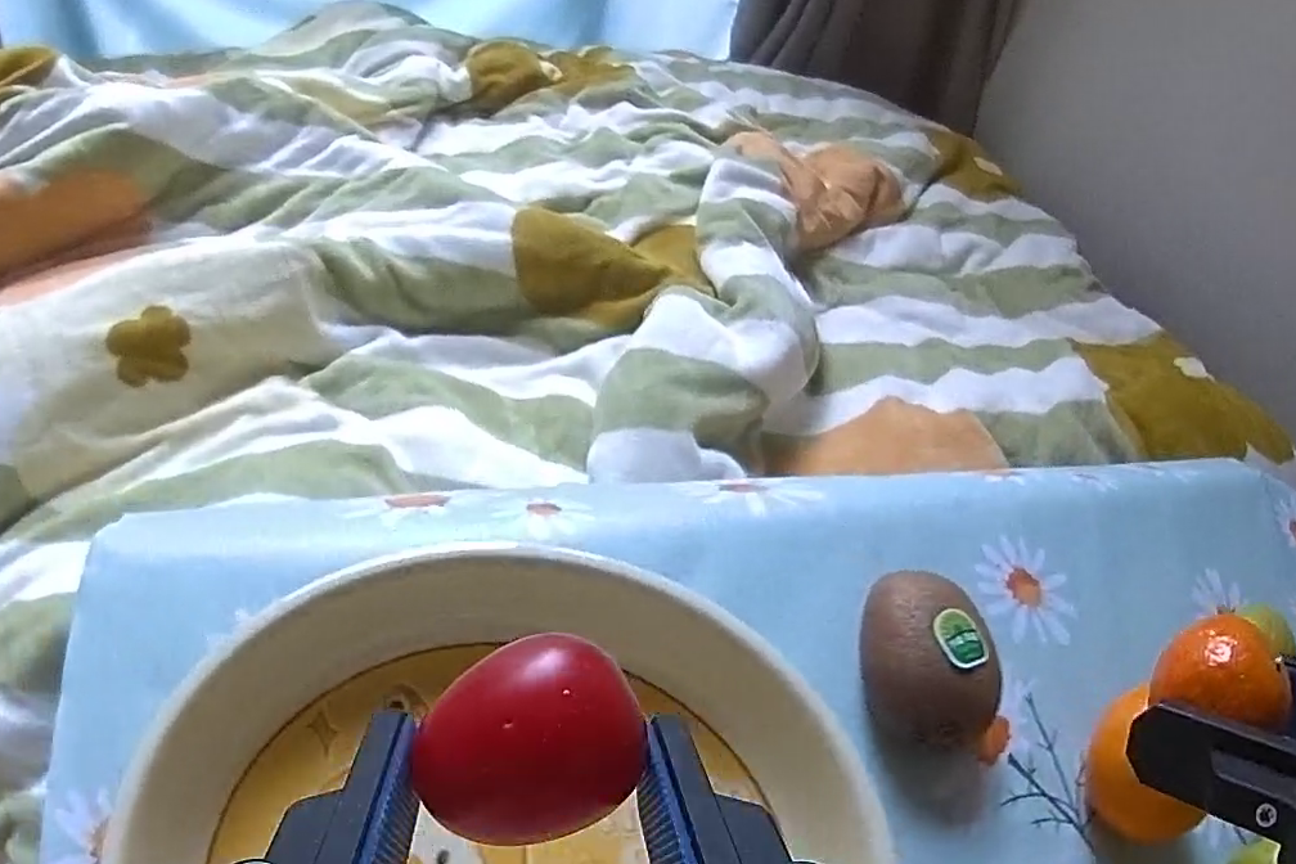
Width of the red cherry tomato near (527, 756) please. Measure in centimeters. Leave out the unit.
3.4
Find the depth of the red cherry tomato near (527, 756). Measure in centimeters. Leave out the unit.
10.3
